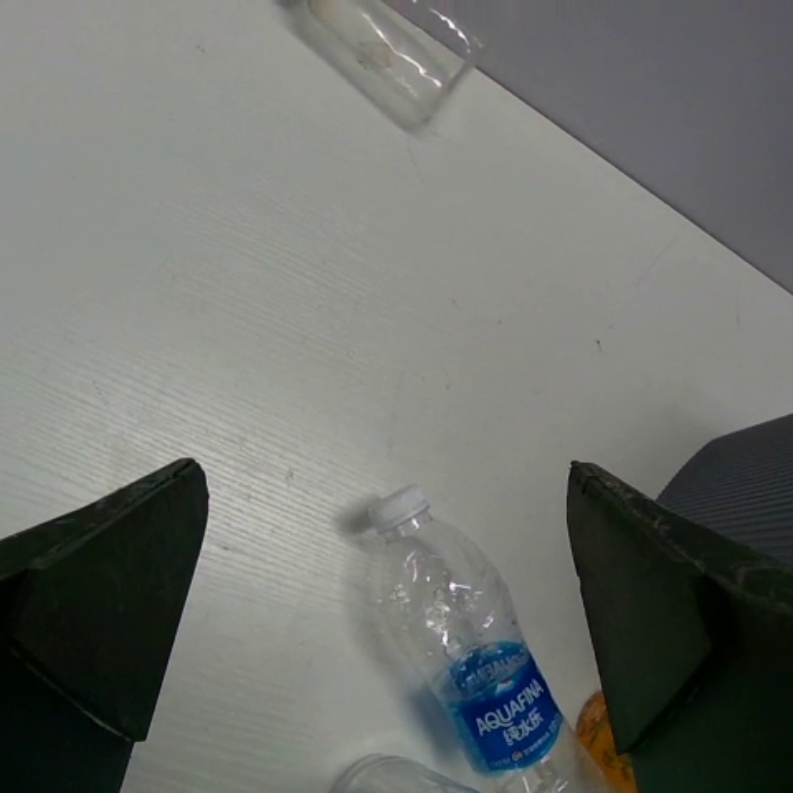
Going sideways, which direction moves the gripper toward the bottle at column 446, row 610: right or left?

Right.

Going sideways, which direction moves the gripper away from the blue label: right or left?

Left.

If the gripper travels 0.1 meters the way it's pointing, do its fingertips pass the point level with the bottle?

Yep.

